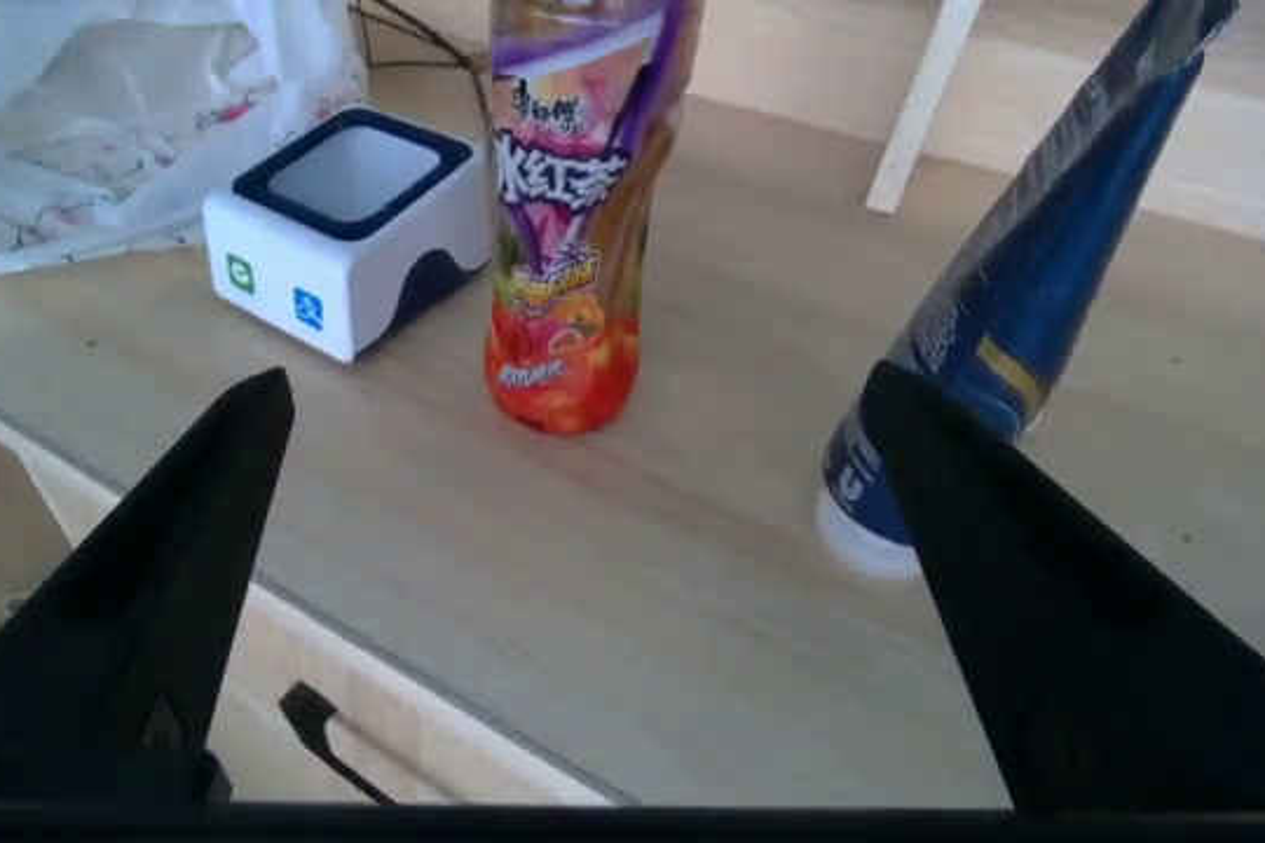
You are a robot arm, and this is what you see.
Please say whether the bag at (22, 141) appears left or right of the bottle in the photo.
left
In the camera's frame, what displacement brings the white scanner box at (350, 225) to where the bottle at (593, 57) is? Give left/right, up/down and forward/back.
right by 0.096 m; up by 0.017 m; back by 0.120 m
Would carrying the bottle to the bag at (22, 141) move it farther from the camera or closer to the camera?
farther
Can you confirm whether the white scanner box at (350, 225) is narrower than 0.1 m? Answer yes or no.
no
